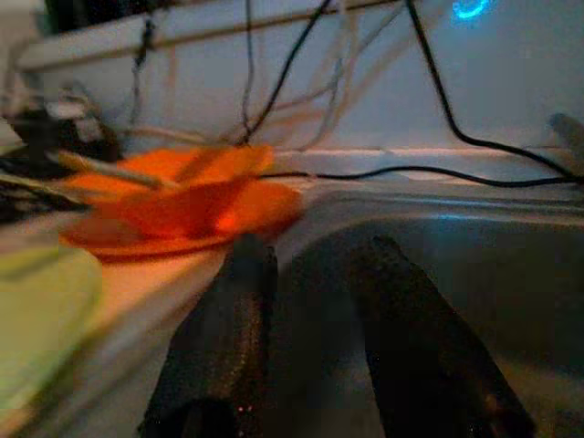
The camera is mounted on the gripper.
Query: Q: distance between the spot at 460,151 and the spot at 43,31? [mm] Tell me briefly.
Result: The estimated distance from the spot at 43,31 to the spot at 460,151 is 822 mm.
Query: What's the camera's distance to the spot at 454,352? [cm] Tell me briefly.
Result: The estimated depth of the spot at 454,352 from the camera is 6.1 cm.
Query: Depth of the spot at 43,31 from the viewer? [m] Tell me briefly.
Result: Along the camera's viewing axis, the spot at 43,31 is 0.733 m out.
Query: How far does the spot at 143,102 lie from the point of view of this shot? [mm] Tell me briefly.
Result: The spot at 143,102 sits 588 mm from the camera.
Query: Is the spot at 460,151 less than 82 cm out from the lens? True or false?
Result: true
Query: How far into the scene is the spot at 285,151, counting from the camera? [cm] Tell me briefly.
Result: From the lens, the spot at 285,151 is about 50.5 cm away.
